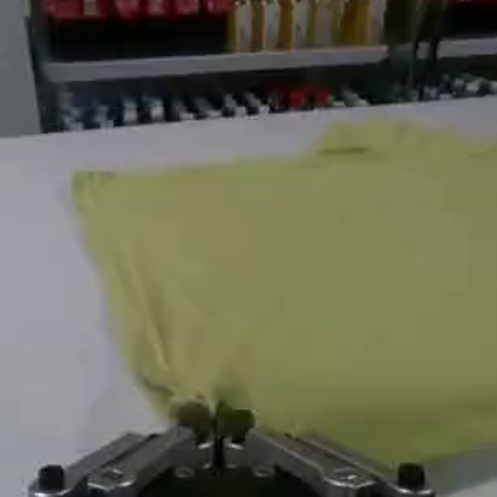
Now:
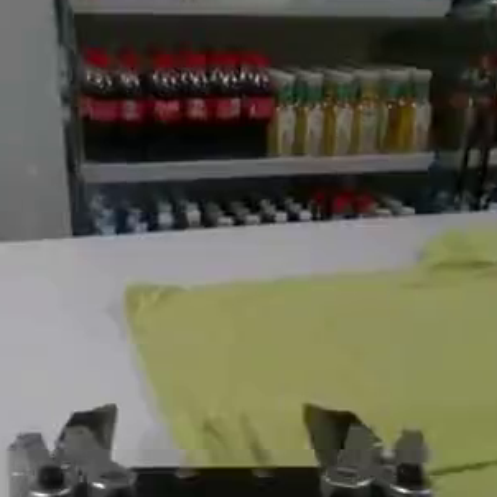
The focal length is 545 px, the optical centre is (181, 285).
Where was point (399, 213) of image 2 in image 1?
[352, 105]
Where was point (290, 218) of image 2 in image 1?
[249, 111]
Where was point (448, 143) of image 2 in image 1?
[403, 36]
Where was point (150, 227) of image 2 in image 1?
[115, 124]
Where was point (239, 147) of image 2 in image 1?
[199, 42]
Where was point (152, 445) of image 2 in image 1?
[83, 278]
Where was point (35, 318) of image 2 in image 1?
[3, 201]
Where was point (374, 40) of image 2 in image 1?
out of view
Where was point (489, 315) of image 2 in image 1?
[352, 190]
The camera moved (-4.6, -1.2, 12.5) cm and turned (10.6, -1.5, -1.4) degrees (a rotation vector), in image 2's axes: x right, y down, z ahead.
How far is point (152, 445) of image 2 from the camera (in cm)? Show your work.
In image 1: (83, 278)
Lens distortion: small
With the camera's turn undone = (83, 278) rotated by (-10.6, 1.5, 1.4) degrees = (95, 377)
Disparity in y = 377 − 445 = -68 px
Pixels from centre = 377 − 285 = 92 px
Depth = (focal length × move down − pixels from centre × move ahead) ÷ disparity = (545 × (-1.2) − 92 × 12.5) ÷ (-68) = (-654 − 1150) ÷ (-68) = -1804 ÷ (-68) = 26.5 cm
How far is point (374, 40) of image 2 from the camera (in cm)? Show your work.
In image 1: out of view, so can't triangulate
Depth by eye ≈ 157.5 cm
